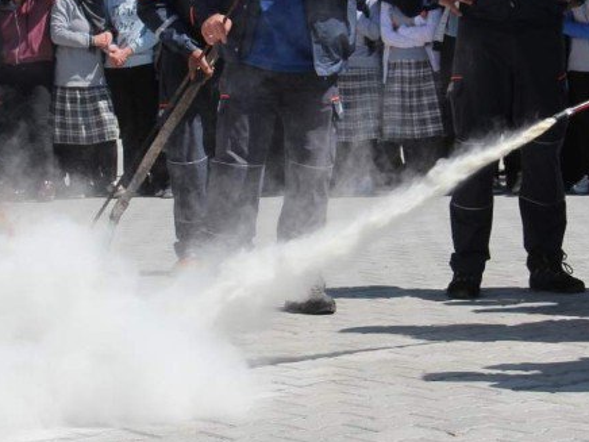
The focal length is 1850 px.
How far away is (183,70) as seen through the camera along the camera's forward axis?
9812mm

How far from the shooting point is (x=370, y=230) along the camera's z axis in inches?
306

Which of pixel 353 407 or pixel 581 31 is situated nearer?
pixel 353 407

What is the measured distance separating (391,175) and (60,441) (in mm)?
10089

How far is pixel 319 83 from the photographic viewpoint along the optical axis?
891 centimetres

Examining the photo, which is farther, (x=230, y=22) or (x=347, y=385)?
(x=230, y=22)

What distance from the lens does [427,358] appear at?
7628 millimetres

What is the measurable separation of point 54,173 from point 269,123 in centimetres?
709

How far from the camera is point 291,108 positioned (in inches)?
353

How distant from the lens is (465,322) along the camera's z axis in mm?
8622

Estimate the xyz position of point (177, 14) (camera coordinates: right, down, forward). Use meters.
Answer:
(-0.60, -1.07, 9.52)

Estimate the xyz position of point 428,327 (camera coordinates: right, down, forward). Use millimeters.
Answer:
(617, 489, 8490)

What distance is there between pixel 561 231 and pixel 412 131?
5.96 metres

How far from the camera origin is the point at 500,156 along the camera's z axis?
810 centimetres

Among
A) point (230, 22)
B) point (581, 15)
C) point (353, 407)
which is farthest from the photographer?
point (581, 15)

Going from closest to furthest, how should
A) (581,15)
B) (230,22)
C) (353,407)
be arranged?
(353,407)
(230,22)
(581,15)

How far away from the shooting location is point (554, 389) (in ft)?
22.5

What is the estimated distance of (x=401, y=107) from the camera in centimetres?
1551

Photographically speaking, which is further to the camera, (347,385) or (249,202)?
(249,202)

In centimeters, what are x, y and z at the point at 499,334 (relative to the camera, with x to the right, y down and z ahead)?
(91, 50, 822)

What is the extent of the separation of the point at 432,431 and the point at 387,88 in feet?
31.6

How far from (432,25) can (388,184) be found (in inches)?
57.8

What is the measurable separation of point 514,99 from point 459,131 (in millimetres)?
320
